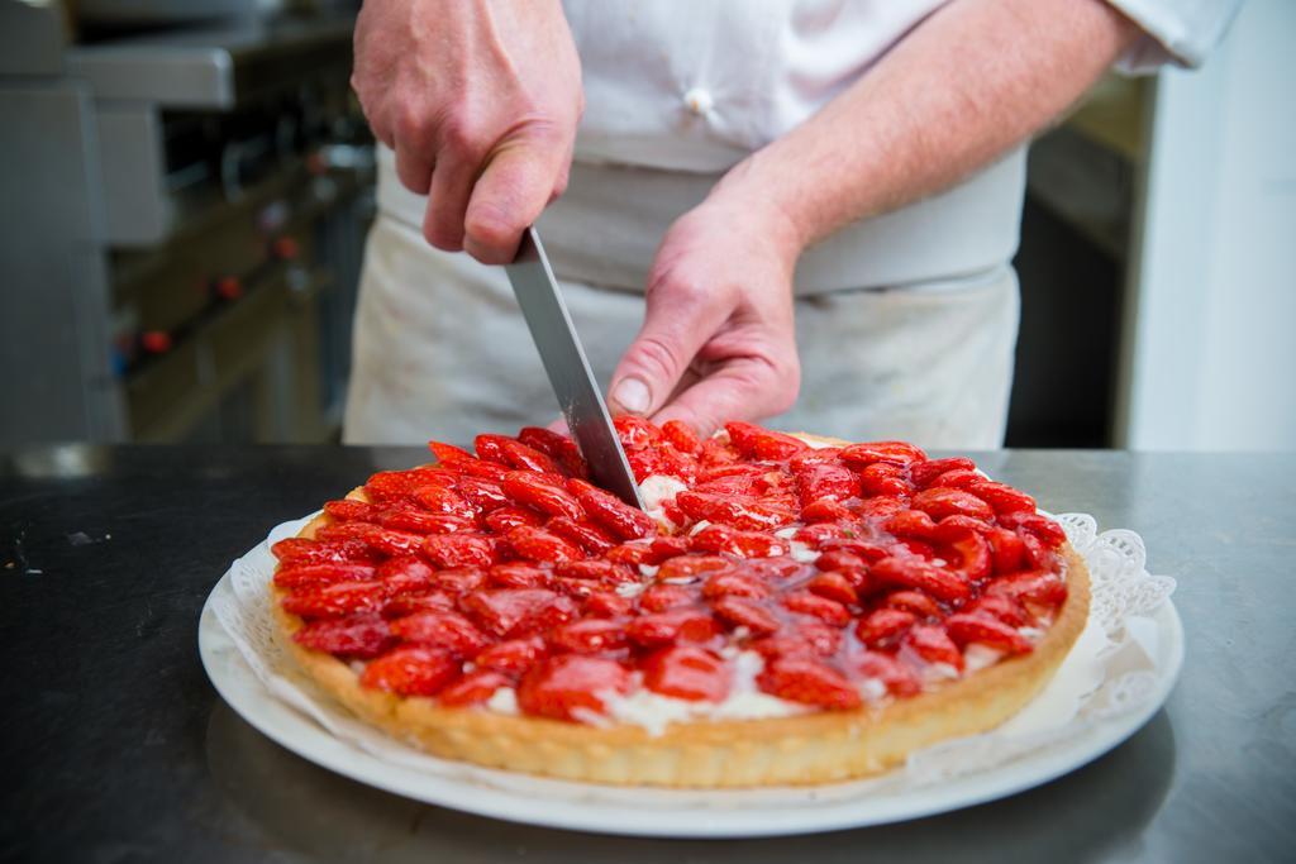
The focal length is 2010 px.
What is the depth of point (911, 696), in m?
0.70
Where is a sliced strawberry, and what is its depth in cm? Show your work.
Position in the image: (738, 510)
Edges: (676, 502), (795, 518)
Apparent span = √((795 − 676)² + (518 − 502)²) = 120 px
Actual span ≈ 5.1 cm
Depth = focal length × actual span ÷ apparent span = 2010 × 5.1 ÷ 120 = 85.4 cm
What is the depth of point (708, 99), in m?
1.11
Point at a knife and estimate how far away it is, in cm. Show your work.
Position in the image: (570, 370)
Edges: (523, 234), (637, 506)
Apparent span = √((637 − 523)² + (506 − 234)²) = 295 px
Actual span ≈ 12.9 cm
Depth = focal length × actual span ÷ apparent span = 2010 × 12.9 ÷ 295 = 87.9 cm
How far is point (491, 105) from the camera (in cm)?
90.1
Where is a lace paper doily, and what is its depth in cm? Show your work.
Position in the image: (1039, 726)
Edges: (275, 695), (1156, 676)
Apparent span = √((1156 − 275)² + (695 − 676)²) = 881 px
Actual span ≈ 32.7 cm
Depth = focal length × actual span ÷ apparent span = 2010 × 32.7 ÷ 881 = 74.6 cm
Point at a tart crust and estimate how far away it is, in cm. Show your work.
Position in the image: (710, 740)
Edges: (315, 682), (1047, 682)
Apparent span = 1047 − 315 = 732 px
Actual span ≈ 25.0 cm
Depth = focal length × actual span ÷ apparent span = 2010 × 25.0 ÷ 732 = 68.6 cm
